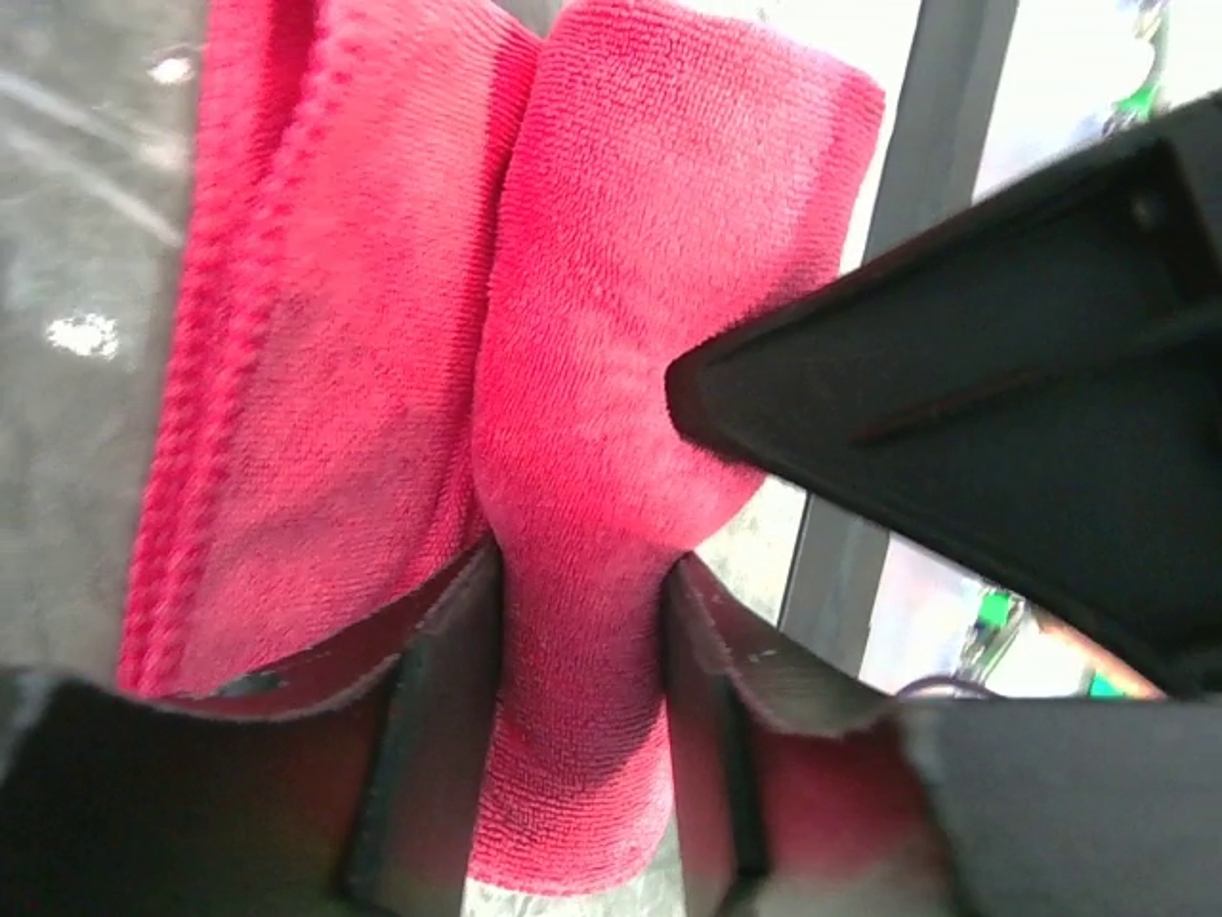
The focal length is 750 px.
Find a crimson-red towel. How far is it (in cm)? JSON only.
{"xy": [694, 151], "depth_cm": 11.4}
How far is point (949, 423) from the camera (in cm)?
10.9
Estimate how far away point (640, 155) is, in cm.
11.4
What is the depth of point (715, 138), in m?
0.11
